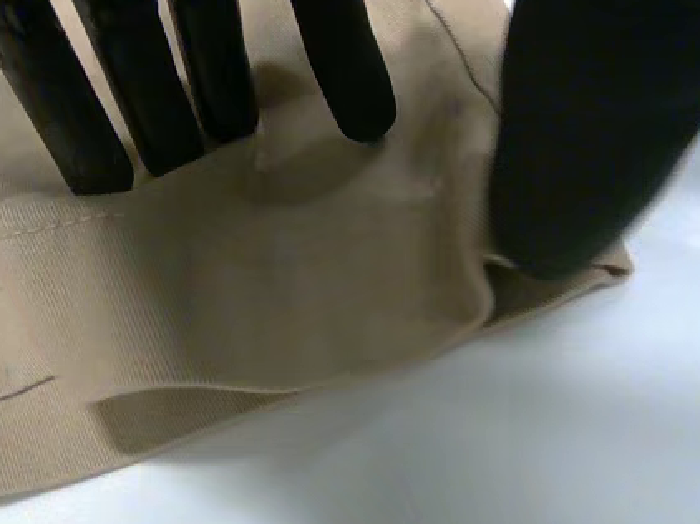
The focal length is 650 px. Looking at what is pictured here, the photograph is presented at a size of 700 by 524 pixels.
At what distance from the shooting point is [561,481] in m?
0.202

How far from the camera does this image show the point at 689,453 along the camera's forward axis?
199 mm

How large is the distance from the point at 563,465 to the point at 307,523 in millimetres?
81

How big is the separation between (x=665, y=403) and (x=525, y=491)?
50 millimetres

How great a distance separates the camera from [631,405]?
0.681 feet

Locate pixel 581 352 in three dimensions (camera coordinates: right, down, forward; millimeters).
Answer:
(74, 29, 217)

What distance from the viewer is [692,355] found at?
210 millimetres

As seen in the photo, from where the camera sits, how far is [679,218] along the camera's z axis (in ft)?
0.749

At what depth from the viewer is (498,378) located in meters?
0.219

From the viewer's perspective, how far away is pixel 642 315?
0.218 metres

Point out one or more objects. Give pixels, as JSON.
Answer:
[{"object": "shorts", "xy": [181, 294]}]

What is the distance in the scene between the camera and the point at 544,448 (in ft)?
0.680

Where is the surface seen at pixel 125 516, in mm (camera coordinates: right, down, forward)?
(-79, 89, 226)
